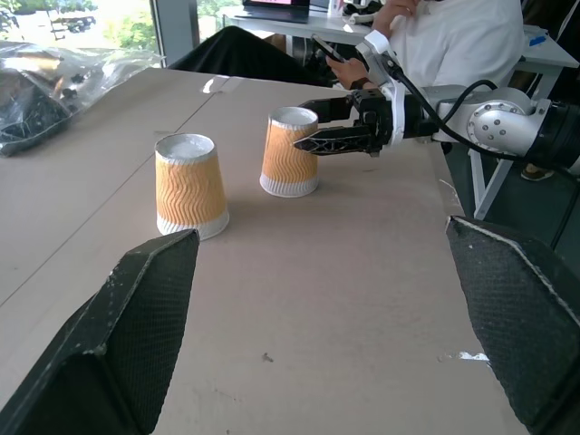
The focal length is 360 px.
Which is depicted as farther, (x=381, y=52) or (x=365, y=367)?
(x=381, y=52)

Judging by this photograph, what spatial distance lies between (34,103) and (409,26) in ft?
2.694

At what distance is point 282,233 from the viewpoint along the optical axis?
1.202ft

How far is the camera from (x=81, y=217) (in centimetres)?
37.1

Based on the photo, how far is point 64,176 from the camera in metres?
0.427

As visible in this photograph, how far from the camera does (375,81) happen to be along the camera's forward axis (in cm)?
36.8

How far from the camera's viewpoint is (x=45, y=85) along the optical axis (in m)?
0.515

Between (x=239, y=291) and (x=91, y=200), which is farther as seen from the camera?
(x=91, y=200)

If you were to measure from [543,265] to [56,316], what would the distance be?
1.052ft

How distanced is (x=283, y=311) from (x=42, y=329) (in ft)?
0.607

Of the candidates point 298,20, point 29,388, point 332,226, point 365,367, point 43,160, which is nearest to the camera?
point 29,388

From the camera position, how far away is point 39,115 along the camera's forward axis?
488 mm

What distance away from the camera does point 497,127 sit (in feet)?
1.138

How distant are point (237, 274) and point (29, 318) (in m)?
0.166

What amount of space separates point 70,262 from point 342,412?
265 millimetres

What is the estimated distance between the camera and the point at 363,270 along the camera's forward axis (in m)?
0.330

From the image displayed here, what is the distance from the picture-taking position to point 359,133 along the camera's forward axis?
36.2cm

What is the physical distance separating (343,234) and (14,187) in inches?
14.83

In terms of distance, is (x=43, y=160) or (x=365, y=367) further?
(x=43, y=160)

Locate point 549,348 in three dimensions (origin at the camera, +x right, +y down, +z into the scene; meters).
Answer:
(0.046, 0.023, 0.063)

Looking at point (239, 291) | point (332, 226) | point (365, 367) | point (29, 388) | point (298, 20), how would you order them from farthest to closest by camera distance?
point (298, 20) → point (332, 226) → point (239, 291) → point (365, 367) → point (29, 388)

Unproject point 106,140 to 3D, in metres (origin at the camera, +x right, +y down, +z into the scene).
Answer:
(-0.256, -0.111, 0.497)

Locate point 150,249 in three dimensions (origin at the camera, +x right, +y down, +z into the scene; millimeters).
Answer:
(-30, 7, 78)
